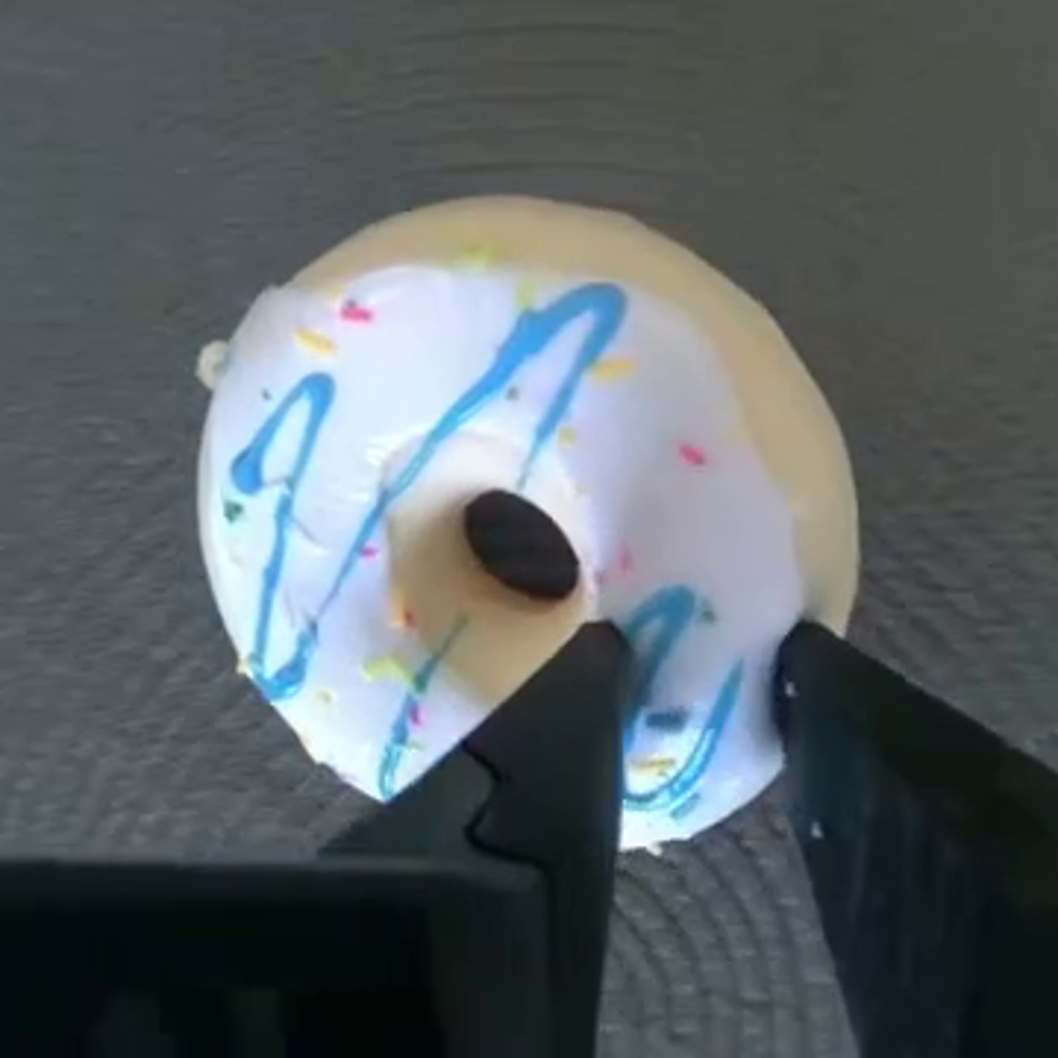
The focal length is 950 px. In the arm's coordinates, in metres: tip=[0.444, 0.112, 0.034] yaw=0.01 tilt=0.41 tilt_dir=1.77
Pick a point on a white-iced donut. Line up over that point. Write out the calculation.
White-iced donut: pixel (509, 559)
Going straight down, the gripper lands at: (694, 690)
Gap right in the image ≈ -0.024 m
Gap up in the image ≈ 0.015 m
Image right, in the arm's axes = (cos(yaw), sin(yaw)) = (cos(0.01), sin(0.01)) = (1.000, 0.010)
Image up, in the arm's axes = (-sin(yaw), cos(yaw)) = (-0.010, 1.000)
Move = gap right × image right + gap up × image up = -0.024 × (1.000, 0.010) + 0.015 × (-0.010, 1.000) = (-0.024, 0.015) m
Goal = tip + move = (0.444, 0.112) + (-0.024, 0.015) = (0.420, 0.127) m
Distance to move = √((-0.024)² + 0.015²) = 0.028 m
Lined up before the move (within 0.02 m)? 0.028 ≥ 0.02, so no
